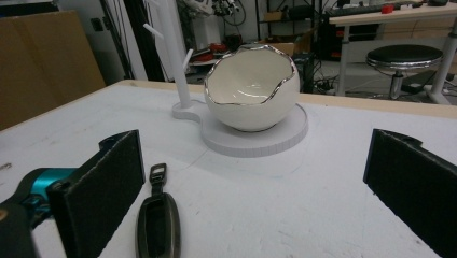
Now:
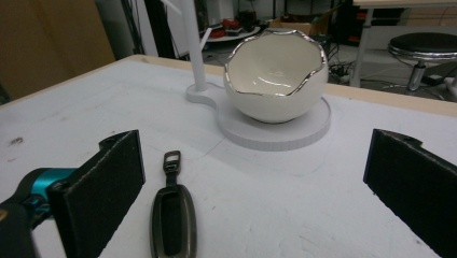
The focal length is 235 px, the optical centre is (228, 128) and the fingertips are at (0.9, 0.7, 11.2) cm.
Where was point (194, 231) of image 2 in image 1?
[178, 234]
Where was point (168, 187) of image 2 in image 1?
[154, 196]
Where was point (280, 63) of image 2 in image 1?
[257, 76]
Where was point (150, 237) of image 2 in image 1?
[135, 243]
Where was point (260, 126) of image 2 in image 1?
[241, 135]
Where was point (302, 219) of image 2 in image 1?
[281, 216]
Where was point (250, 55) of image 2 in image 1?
[229, 70]
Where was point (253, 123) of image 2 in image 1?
[235, 132]
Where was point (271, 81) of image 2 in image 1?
[249, 93]
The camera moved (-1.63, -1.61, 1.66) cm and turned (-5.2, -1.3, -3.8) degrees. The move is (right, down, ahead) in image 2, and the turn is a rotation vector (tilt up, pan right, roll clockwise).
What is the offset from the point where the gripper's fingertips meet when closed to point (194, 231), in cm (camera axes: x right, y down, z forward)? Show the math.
Match in image 1: (178, 234)
Lens distortion: small
Without the rotation = (178, 234) rotated by (5.2, 1.3, 3.8) degrees = (179, 206)
Disparity in y = 206 - 231 = -25 px
Pixels from centre = 206 - 128 = 78 px
Depth = (focal length · move down - pixels from centre · move ahead) / disparity = (235 · (-1.61) - 78 · 1.66) / (-25) = (-378.35 - 129.48) / (-25) = -507.83 / (-25) = 20.3 cm
Right of the camera = (x - centre x) · depth / focal length = (194 - 228) · 20.3 / 235 = -2.9 cm
Down from the camera = (y - centre y) · depth / focal length = (231 - 128) · 20.3 / 235 = 8.9 cm
Offset = (right, down, depth) - fingertips = (-2.9, 8.9, 20.3) - (0.9, 0.7, 11.2) = (-3.8, 8.2, 9.1) cm
Would closing now pinch that exact spot? no
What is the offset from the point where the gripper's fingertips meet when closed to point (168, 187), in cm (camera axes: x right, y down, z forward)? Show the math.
Match in image 1: (154, 196)
Lens distortion: small
Without the rotation = (154, 196) rotated by (5.2, 1.3, 3.8) degrees = (158, 168)
Disparity in y = 168 - 187 = -19 px
Pixels from centre = 168 - 128 = 40 px
Depth = (focal length · move down - pixels from centre · move ahead) / disparity = (235 · (-1.61) - 40 · 1.66) / (-19) = (-378.35 - 66.4) / (-19) = -444.75 / (-19) = 23.4 cm
Right of the camera = (x - centre x) · depth / focal length = (168 - 228) · 23.4 / 235 = -6.0 cm
Down from the camera = (y - centre y) · depth / focal length = (187 - 128) · 23.4 / 235 = 5.9 cm
Offset = (right, down, depth) - fingertips = (-6.0, 5.9, 23.4) - (0.9, 0.7, 11.2) = (-6.9, 5.2, 12.2) cm
Would closing now pinch that exact spot? no
